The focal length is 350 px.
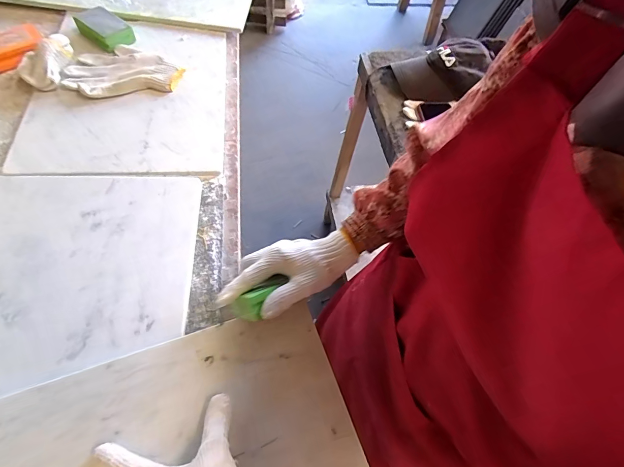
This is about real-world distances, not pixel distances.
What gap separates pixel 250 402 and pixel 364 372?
0.17 m

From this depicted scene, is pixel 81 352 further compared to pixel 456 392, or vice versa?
pixel 81 352

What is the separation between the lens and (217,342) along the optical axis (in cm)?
40.4

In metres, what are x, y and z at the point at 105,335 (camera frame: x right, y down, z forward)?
(-0.237, 0.117, 0.407)

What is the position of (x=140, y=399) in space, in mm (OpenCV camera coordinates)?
(-179, 173, 369)

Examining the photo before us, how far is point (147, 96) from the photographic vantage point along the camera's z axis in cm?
60.9

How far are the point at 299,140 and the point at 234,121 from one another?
122.2 centimetres

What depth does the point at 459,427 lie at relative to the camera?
12.55 inches

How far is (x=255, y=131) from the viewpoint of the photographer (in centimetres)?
176.7

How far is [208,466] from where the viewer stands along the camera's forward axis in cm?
30.2

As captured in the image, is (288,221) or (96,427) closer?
(96,427)

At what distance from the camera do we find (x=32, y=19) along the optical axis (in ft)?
2.37

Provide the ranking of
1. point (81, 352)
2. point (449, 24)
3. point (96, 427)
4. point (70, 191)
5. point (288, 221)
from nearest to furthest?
point (96, 427), point (81, 352), point (70, 191), point (288, 221), point (449, 24)

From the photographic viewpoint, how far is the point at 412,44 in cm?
250.5

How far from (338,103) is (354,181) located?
44.6 centimetres

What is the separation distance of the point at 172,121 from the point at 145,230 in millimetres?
211

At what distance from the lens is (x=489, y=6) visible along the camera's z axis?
6.090 feet

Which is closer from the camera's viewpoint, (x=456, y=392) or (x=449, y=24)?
(x=456, y=392)

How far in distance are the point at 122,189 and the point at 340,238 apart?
1.065 ft

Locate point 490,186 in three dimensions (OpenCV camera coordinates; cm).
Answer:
(10.6, -2.8, 21.1)

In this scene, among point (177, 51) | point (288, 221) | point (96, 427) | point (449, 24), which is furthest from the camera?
point (449, 24)

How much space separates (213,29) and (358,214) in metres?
0.56

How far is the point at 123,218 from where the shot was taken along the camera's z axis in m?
0.49
